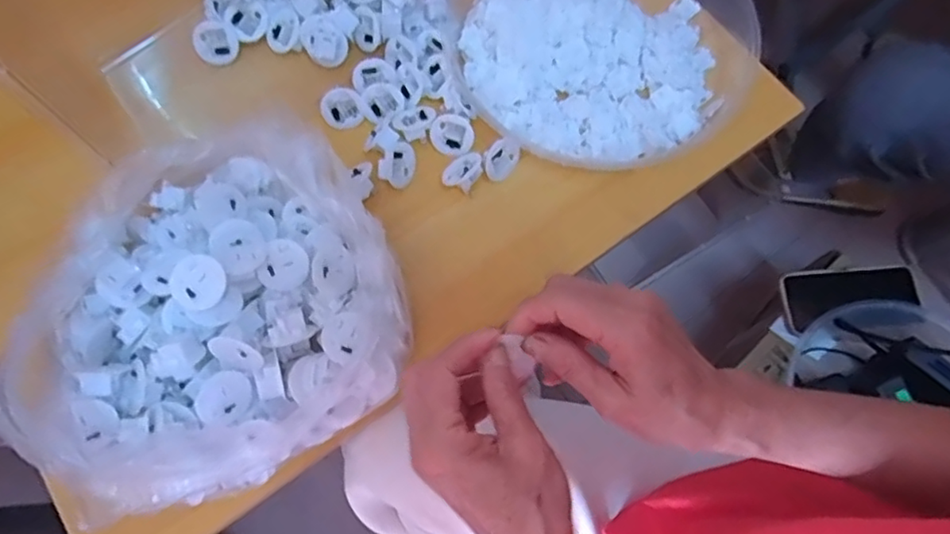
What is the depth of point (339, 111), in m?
0.449
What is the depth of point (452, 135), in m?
0.443
